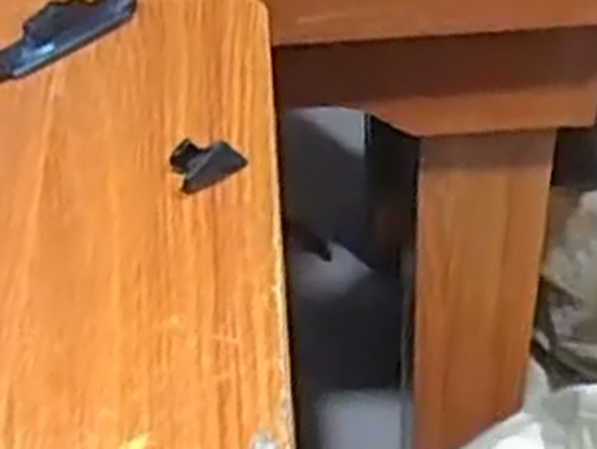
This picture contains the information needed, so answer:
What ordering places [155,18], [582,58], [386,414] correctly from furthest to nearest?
[386,414]
[582,58]
[155,18]

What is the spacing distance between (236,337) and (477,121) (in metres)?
0.279

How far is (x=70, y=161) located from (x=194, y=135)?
50 millimetres

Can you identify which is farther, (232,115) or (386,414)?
(386,414)

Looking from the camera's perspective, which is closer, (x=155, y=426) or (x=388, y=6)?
(x=155, y=426)

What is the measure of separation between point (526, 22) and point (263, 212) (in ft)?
0.657

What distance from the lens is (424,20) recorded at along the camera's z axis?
55.7 centimetres

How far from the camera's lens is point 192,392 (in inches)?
14.95

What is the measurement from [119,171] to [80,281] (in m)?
0.056

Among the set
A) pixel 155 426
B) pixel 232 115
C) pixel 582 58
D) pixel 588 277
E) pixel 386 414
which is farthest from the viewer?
pixel 386 414

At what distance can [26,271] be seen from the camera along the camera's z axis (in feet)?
1.388

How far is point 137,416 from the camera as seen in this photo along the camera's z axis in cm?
37.6

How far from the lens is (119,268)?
16.60 inches

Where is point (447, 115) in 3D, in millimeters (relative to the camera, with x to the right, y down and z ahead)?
(81, -59, 622)

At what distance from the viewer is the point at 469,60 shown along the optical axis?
0.582m

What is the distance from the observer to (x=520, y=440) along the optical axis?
0.703m

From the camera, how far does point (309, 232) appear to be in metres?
1.273

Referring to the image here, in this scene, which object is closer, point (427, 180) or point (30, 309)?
point (30, 309)

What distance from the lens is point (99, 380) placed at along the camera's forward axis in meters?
0.388

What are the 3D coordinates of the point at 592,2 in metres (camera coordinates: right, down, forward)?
(0.144, -0.109, 0.556)

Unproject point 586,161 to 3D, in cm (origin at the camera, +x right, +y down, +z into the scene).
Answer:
(19.5, -4.3, 77.0)

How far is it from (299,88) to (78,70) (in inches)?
5.16
